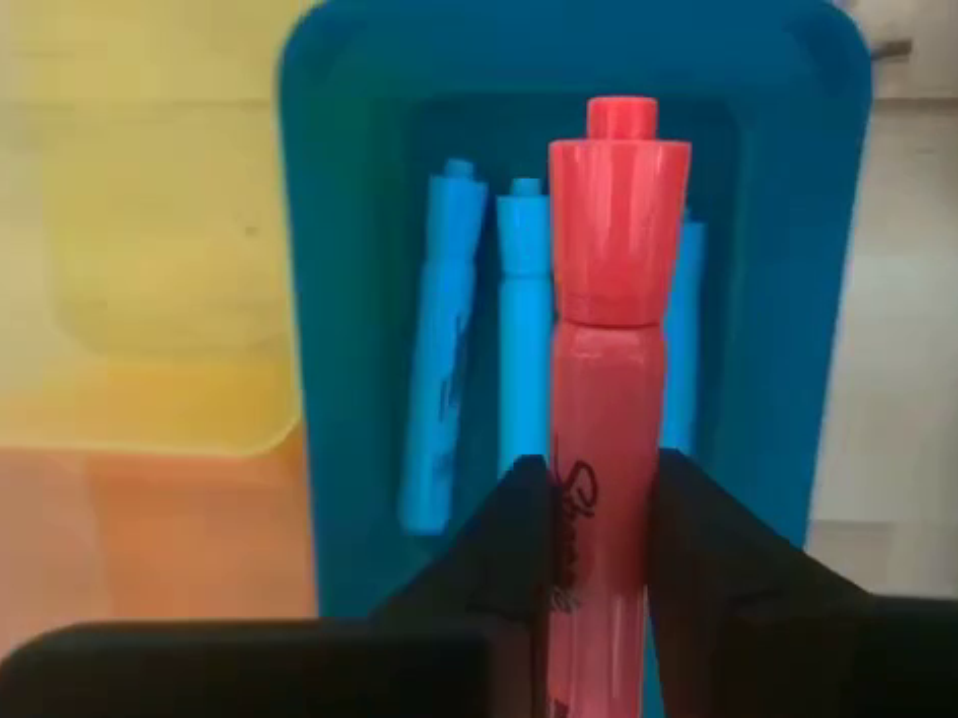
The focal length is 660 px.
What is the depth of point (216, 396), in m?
0.236
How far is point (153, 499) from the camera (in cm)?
25.0
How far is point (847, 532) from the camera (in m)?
0.228
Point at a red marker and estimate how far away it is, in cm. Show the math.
Position in the image: (605, 305)
Opposite edges: (552, 412), (663, 413)
Apparent span = √((663 − 552)² + (413 − 412)²) = 111 px
Actual span ≈ 1.6 cm
Distance from the camera = focal length × actual span ÷ apparent span = 660 × 1.6 ÷ 111 = 9.5 cm
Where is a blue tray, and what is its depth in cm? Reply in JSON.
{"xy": [358, 242], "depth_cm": 17.0}
